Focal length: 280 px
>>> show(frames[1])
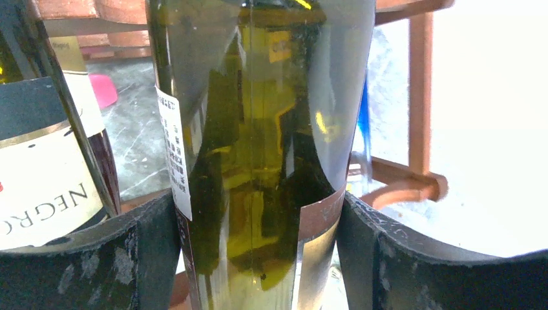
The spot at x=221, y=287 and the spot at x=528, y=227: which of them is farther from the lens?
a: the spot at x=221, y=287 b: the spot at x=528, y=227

b: the spot at x=528, y=227

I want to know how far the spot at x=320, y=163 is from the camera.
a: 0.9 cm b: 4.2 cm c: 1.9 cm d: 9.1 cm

d: 9.1 cm

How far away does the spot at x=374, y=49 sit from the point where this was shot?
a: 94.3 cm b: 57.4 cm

b: 57.4 cm

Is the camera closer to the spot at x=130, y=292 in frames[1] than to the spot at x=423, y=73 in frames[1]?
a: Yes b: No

a: Yes

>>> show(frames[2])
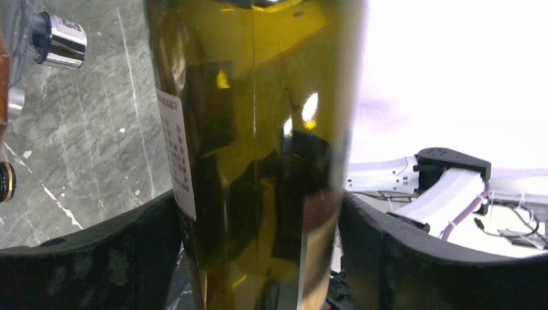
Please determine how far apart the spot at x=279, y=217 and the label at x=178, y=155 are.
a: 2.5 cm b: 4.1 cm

b: 4.1 cm

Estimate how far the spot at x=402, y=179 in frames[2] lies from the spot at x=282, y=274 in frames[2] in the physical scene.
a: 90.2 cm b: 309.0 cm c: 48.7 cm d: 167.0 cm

c: 48.7 cm

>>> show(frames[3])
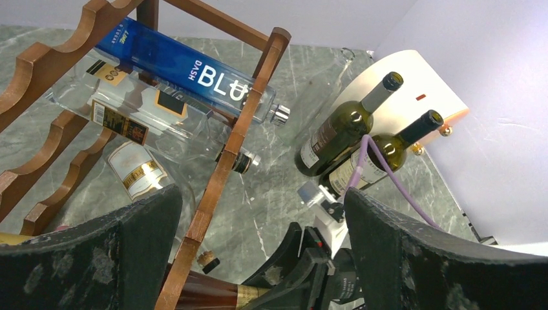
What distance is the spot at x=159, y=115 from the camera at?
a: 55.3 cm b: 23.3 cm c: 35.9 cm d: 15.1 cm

c: 35.9 cm

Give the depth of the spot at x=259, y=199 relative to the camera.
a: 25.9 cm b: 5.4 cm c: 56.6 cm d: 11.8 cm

c: 56.6 cm

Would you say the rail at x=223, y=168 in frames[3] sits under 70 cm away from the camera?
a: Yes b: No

a: Yes

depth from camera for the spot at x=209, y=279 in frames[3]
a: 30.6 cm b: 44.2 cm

a: 30.6 cm

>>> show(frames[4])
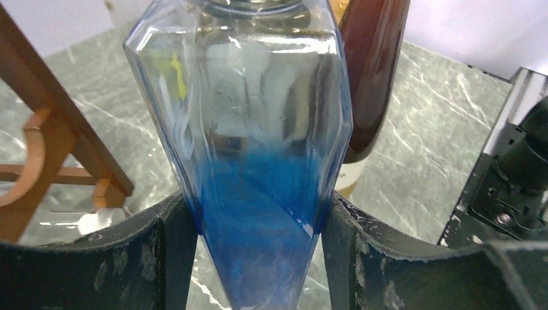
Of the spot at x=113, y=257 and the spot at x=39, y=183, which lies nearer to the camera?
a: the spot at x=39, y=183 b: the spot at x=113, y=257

b: the spot at x=113, y=257

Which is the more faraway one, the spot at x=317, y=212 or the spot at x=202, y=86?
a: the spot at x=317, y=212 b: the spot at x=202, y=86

a: the spot at x=317, y=212

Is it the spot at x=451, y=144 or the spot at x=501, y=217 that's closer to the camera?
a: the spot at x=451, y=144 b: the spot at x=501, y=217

b: the spot at x=501, y=217

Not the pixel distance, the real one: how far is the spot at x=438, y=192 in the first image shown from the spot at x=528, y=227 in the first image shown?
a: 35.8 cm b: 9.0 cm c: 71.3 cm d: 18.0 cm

c: 71.3 cm

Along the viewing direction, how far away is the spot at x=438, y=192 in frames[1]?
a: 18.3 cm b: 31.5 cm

b: 31.5 cm

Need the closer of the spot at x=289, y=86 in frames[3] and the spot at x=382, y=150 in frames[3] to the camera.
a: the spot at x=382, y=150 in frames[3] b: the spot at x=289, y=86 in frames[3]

a: the spot at x=382, y=150 in frames[3]

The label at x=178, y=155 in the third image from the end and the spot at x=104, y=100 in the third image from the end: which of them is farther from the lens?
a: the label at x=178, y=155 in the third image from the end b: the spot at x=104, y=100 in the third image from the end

b: the spot at x=104, y=100 in the third image from the end

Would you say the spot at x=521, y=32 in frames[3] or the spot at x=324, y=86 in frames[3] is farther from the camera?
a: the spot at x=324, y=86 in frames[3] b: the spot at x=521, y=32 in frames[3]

b: the spot at x=521, y=32 in frames[3]

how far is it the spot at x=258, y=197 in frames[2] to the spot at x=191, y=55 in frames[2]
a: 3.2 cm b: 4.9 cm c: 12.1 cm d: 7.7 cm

b: 4.9 cm

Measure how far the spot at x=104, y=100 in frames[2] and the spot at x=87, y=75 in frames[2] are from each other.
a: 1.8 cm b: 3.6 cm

b: 3.6 cm

